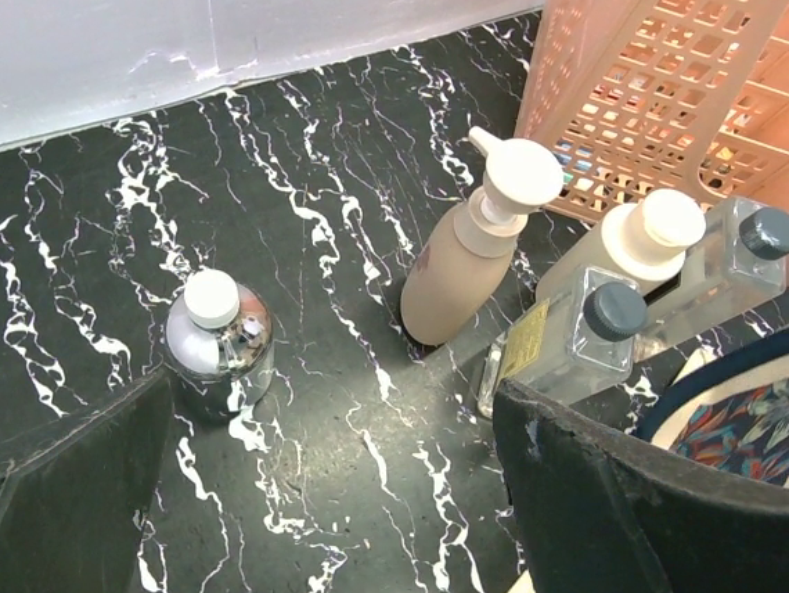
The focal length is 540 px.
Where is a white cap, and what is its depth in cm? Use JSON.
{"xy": [212, 290], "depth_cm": 31.4}
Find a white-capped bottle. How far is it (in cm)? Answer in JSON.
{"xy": [640, 240], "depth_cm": 39.5}
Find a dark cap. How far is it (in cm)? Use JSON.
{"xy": [615, 309], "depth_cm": 32.6}
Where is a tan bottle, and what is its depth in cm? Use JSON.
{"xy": [461, 265], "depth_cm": 38.5}
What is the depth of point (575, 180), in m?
0.529
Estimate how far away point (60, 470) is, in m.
0.091
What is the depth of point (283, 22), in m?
0.565
